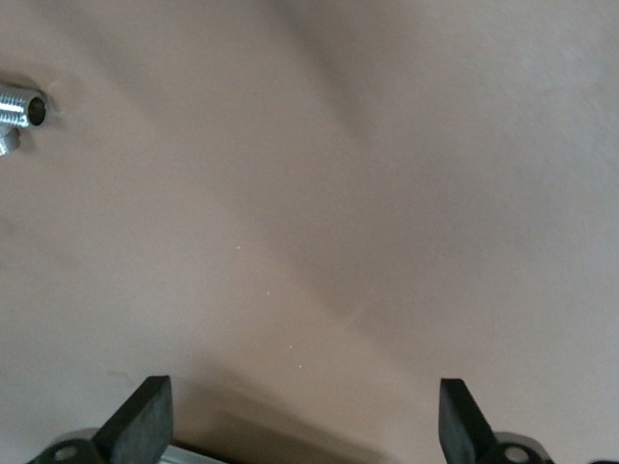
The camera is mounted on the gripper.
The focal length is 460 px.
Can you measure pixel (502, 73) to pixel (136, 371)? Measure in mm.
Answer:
368 millimetres
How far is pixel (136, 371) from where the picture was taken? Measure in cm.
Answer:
40.1 centimetres
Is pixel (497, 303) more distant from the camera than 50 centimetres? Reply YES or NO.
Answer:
NO
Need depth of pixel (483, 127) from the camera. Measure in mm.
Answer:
205 millimetres
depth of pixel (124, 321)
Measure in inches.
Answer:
13.9 inches
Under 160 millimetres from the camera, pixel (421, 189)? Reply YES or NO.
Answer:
NO
